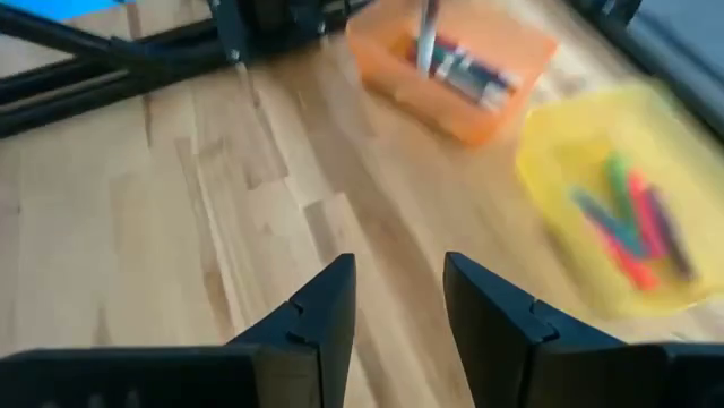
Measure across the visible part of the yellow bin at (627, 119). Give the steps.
Physical size ≈ 19.3 cm
Opposite edges: (585, 95), (692, 302)
Apparent size = sqrt((692 - 585)^2 + (302 - 95)^2) = 233 px
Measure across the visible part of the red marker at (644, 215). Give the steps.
Physical size ≈ 8.6 cm
Opposite edges: (630, 170), (658, 256)
Apparent size = sqrt((658 - 630)^2 + (256 - 170)^2) = 90 px
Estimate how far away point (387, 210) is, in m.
0.352
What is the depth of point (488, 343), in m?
0.075
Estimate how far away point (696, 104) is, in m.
0.377
